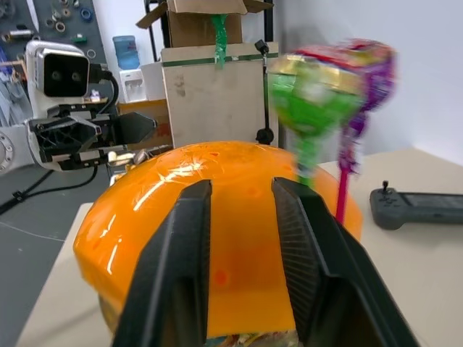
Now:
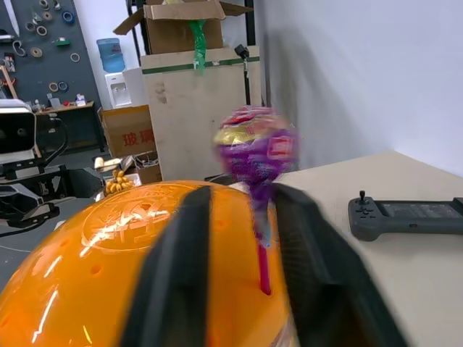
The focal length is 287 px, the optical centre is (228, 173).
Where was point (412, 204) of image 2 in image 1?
[435, 196]
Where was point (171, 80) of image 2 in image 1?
[191, 73]
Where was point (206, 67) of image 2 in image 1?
[225, 61]
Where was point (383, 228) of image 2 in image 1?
[407, 217]
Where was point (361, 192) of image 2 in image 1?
[384, 182]
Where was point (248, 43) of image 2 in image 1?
[266, 40]
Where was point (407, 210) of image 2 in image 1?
[431, 201]
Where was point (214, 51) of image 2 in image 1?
[233, 46]
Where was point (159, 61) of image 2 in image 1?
[179, 54]
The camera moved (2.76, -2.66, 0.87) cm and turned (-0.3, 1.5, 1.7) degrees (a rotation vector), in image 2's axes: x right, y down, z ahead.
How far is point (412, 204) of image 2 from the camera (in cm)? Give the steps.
Match in image 1: (435, 196)
Lens distortion: small
With the camera's turn undone = (435, 196) rotated by (0.3, -1.5, -1.7) degrees = (424, 188)
Disparity in y = 188 - 204 = -16 px
Pixels from centre = 188 - 173 = 15 px
Depth = (focal length × move down - pixels from centre × move ahead) / disparity = (287 × (-2.66) - 15 × 0.87) / (-16) = (-763.42 - 13.05) / (-16) = -776.47 / (-16) = 48.5 cm
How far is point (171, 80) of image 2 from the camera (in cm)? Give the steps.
Match in image 1: (191, 73)
Lens distortion: small
With the camera's turn undone = (191, 73) rotated by (0.3, -1.5, -1.7) degrees = (180, 72)
Disparity in x = 180 - 171 = 9 px, too small to triangulate
Estimated depth ≈ 94.9 cm
